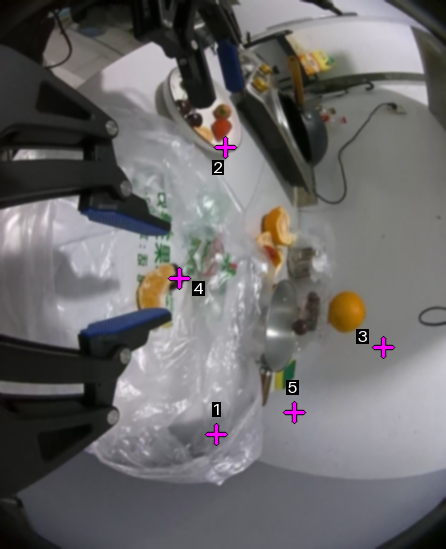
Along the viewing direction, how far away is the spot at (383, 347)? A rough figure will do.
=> Approx. 42 centimeters
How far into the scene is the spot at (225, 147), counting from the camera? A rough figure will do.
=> Approx. 30 centimeters
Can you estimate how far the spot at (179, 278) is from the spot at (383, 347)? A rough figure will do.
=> Approx. 56 centimeters
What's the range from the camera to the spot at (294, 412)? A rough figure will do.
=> Approx. 50 centimeters
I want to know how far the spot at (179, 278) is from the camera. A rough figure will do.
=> Approx. 23 centimeters
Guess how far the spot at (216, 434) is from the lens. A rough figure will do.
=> Approx. 13 centimeters
